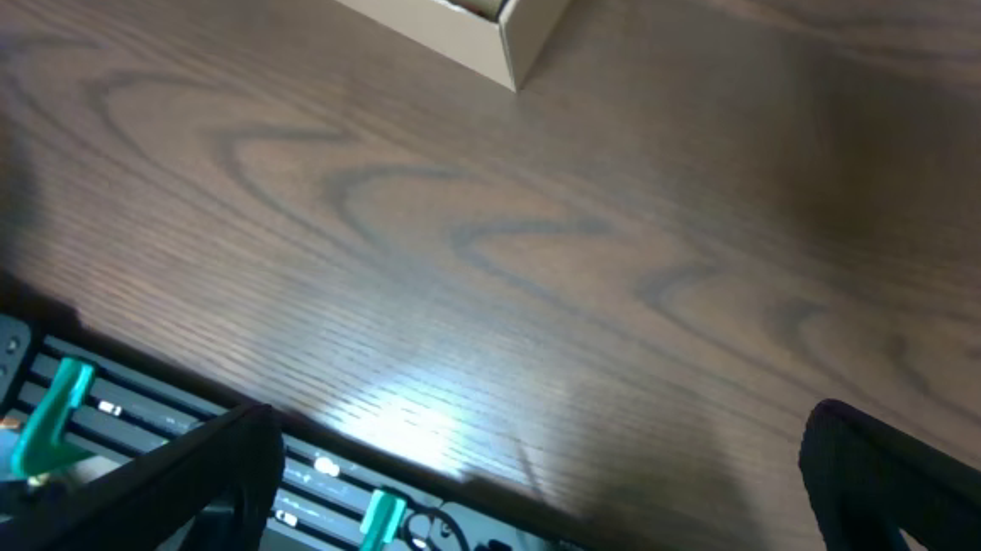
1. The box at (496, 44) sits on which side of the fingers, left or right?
To bring the tool in line with the box at (496, 44), nudge it left.
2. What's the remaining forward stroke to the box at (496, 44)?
The approach depth from the fingertips to the box at (496, 44) is about 11.2 in.
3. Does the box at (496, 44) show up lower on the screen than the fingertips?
No.
